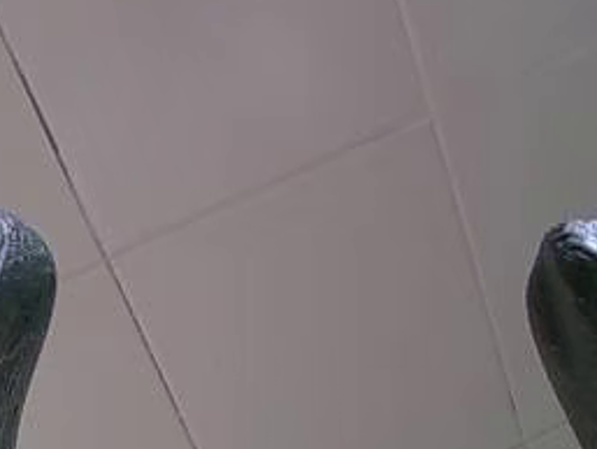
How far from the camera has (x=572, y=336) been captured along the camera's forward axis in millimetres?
96

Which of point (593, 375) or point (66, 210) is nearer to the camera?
point (593, 375)

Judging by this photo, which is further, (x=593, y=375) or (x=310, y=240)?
(x=310, y=240)

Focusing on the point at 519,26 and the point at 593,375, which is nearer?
the point at 593,375

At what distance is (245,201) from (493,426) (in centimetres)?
24.6

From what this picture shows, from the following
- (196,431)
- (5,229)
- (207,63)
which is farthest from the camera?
(196,431)

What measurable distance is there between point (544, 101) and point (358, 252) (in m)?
0.140

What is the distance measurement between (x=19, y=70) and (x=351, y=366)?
10.66 inches

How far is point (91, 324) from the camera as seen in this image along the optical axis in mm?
535

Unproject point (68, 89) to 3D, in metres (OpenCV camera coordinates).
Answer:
(-0.119, -0.070, 0.481)

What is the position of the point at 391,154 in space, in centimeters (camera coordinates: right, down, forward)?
(5.3, -4.0, 54.6)

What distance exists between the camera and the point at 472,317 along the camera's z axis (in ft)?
1.995

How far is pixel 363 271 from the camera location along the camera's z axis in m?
0.571

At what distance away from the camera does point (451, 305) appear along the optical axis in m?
0.600

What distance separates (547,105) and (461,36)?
73 millimetres

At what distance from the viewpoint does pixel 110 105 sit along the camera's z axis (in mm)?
490

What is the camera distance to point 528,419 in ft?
2.153

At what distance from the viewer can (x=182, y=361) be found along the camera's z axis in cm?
56.0

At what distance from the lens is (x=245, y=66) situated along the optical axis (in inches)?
19.74

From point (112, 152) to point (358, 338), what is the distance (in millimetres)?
195

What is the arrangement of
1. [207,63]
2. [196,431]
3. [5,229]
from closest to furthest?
[5,229] → [207,63] → [196,431]

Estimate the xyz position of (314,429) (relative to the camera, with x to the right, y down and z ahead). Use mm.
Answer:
(9, 128, 608)

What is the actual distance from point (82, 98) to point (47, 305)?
400 mm
